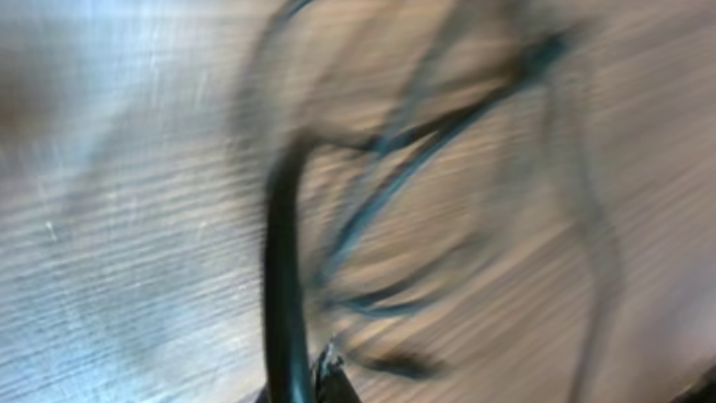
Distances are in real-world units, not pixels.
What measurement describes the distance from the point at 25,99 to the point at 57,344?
6.8 centimetres

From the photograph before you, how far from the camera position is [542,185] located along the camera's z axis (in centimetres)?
25.1

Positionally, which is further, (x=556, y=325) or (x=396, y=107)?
(x=556, y=325)

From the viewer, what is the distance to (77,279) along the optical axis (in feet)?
0.446

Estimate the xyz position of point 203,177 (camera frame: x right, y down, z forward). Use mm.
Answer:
(-47, -7, 151)

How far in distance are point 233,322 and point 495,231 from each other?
0.422 feet

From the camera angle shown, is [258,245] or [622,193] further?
[622,193]

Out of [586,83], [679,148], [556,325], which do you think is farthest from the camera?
[679,148]

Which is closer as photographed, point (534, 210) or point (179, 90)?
point (179, 90)

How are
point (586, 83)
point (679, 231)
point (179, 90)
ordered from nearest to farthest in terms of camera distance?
1. point (179, 90)
2. point (586, 83)
3. point (679, 231)

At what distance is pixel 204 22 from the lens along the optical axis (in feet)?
0.461

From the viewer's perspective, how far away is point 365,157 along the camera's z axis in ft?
0.606

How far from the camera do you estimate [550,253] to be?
10.62 inches

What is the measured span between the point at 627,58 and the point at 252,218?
0.213m

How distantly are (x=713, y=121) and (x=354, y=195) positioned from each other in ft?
0.913

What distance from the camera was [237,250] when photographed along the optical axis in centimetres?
16.3

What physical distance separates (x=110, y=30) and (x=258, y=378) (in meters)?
0.124

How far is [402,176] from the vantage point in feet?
0.649

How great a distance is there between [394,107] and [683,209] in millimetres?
257

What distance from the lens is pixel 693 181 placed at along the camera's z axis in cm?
34.5

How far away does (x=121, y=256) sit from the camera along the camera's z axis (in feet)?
0.465

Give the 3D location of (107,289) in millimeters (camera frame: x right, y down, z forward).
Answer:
(-73, 25, 141)

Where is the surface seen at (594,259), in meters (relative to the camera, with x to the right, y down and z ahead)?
(0.132, 0.033, 0.297)
